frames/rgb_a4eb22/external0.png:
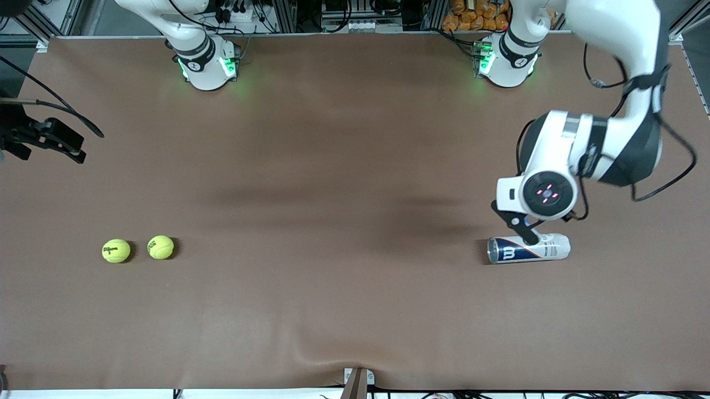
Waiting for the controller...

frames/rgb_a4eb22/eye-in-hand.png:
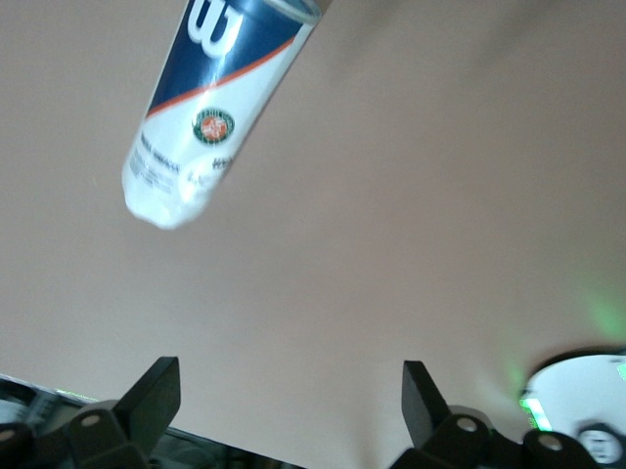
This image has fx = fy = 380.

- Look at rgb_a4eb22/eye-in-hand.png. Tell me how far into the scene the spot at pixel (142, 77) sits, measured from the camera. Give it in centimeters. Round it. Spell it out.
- Thirty-one centimetres
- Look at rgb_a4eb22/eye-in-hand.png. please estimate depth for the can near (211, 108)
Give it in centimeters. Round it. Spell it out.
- Twenty-five centimetres
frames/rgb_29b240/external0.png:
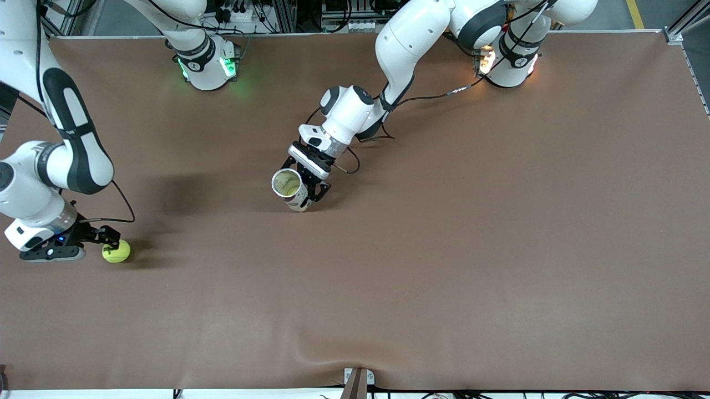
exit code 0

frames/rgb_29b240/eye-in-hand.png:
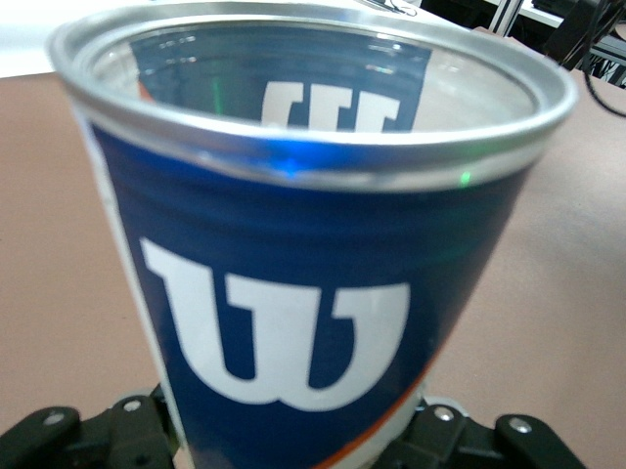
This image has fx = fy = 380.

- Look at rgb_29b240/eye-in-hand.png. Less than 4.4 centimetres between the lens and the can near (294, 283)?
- No
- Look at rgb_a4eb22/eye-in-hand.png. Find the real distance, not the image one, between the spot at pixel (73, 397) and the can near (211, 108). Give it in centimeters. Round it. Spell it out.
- Seventy-two centimetres
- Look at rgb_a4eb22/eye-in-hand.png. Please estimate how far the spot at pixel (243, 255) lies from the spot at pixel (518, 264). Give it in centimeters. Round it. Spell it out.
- Thirty-one centimetres
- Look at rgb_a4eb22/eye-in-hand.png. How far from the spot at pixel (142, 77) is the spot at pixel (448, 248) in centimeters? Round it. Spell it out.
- Thirty-four centimetres
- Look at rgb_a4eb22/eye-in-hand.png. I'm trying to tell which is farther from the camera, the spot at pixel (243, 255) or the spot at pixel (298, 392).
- The spot at pixel (298, 392)
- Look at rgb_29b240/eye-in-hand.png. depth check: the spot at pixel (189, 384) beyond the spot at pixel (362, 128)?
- No
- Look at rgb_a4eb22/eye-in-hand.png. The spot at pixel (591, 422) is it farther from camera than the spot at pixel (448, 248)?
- Yes
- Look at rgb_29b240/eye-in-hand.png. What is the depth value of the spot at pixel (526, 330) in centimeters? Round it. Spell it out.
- Twenty-nine centimetres
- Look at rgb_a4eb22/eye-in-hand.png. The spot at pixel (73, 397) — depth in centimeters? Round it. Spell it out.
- Seventy-one centimetres
